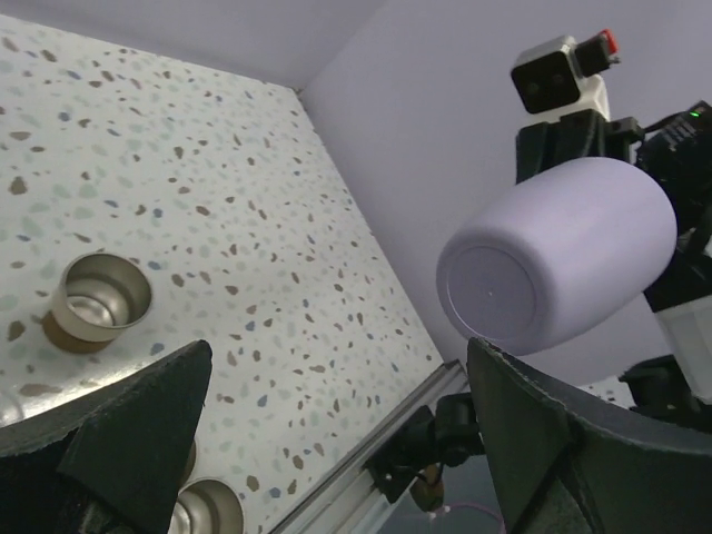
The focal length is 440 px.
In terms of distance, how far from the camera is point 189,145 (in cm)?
67.0

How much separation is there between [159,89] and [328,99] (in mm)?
438

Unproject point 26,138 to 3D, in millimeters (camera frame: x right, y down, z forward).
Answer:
(-381, -149, 485)

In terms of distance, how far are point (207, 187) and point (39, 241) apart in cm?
25.2

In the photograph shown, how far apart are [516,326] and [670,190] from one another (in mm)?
250

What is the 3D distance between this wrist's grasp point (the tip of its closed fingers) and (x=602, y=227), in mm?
108

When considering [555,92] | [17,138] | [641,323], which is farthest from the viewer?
[641,323]

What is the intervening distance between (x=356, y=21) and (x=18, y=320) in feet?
2.746

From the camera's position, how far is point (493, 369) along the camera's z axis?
116mm

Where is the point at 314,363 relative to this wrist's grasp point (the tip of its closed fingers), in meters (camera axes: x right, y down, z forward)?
(-0.065, 0.114, 0.499)

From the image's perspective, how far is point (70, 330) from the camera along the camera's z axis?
38.4cm

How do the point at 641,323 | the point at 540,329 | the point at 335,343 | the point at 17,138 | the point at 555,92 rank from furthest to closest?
1. the point at 641,323
2. the point at 335,343
3. the point at 17,138
4. the point at 555,92
5. the point at 540,329

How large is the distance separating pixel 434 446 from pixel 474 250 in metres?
0.542

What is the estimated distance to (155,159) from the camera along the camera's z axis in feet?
1.995

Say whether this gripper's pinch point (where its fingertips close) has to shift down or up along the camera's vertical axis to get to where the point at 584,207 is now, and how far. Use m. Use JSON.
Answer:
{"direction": "up", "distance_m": 0.049}

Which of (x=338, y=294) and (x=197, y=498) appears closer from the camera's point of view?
(x=197, y=498)

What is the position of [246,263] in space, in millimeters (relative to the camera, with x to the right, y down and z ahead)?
(-173, -11, 643)

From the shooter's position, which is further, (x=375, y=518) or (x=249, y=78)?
(x=249, y=78)

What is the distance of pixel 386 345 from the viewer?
0.800m

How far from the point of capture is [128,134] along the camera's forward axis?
59.5 cm

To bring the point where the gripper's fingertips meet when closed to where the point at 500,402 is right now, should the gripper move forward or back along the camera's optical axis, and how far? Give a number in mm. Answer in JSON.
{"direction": "back", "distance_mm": 38}

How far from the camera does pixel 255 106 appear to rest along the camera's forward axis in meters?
0.854

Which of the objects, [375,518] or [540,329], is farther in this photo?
[375,518]

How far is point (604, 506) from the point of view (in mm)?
64

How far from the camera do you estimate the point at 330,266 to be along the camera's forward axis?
79.0 centimetres

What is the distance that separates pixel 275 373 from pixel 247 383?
4.8 cm

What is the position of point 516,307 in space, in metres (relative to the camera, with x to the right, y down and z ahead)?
(0.054, 0.013, 0.153)
